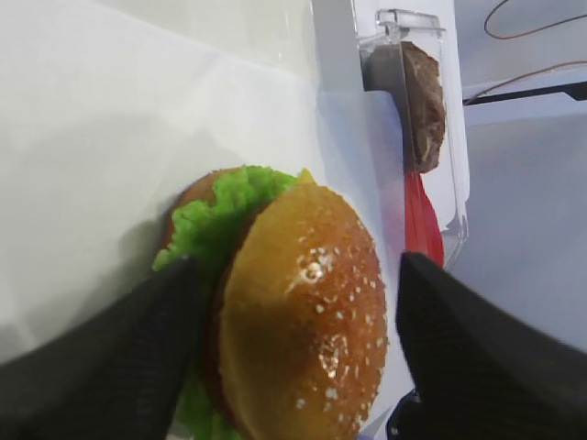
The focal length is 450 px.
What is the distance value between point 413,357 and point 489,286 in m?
1.923

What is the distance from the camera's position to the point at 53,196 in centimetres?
13.2

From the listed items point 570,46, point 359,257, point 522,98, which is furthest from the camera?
point 570,46

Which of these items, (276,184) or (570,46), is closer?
(276,184)

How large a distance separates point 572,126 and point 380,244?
1604mm

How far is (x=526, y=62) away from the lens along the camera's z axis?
1306 millimetres

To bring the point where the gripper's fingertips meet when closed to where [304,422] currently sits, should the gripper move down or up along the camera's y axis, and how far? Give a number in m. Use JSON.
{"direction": "down", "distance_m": 0.033}

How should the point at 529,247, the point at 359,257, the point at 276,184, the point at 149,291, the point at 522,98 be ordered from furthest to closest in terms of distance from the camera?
the point at 529,247
the point at 522,98
the point at 276,184
the point at 359,257
the point at 149,291

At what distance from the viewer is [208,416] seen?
0.426ft

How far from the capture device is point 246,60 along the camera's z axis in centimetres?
22.3

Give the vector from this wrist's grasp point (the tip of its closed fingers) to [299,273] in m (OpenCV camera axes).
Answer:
(0.000, -0.007, 0.006)

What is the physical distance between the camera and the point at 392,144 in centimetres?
29.4

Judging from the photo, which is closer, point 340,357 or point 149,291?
point 149,291

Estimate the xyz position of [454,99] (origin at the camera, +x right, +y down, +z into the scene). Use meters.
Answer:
(0.219, -0.137, 0.620)

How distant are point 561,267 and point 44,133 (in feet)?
6.272

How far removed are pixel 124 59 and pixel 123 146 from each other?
3.1cm

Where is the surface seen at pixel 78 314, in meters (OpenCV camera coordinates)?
(-0.066, 0.035, 0.138)

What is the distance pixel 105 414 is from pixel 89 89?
11.0cm

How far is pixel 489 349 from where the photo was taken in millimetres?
72

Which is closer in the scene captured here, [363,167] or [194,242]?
[194,242]

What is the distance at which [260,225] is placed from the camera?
0.448ft

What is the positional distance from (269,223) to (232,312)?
0.028 m

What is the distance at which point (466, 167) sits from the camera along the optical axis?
2.195 feet

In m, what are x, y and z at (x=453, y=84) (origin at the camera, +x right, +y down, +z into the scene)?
(0.216, -0.156, 0.617)

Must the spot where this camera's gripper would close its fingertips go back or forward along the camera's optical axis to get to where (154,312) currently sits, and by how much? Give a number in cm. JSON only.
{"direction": "back", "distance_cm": 3.3}

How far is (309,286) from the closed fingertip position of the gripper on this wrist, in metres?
0.008

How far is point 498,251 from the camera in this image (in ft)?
5.901
